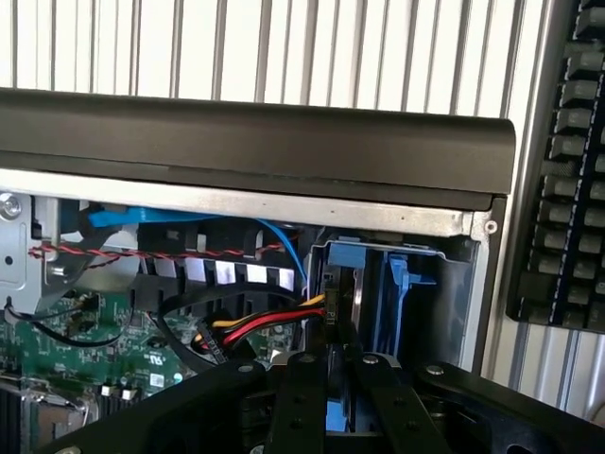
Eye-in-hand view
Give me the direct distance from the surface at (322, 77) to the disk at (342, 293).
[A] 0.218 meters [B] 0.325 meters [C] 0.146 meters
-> [A]
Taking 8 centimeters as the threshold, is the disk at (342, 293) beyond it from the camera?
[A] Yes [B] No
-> [A]
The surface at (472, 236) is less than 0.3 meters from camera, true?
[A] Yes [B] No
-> [A]
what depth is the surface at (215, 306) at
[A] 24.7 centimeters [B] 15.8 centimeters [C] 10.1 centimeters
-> [A]
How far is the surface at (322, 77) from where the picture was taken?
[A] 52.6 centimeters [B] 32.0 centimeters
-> [B]
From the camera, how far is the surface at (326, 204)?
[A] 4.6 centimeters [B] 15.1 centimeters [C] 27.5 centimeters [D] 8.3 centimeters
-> [B]
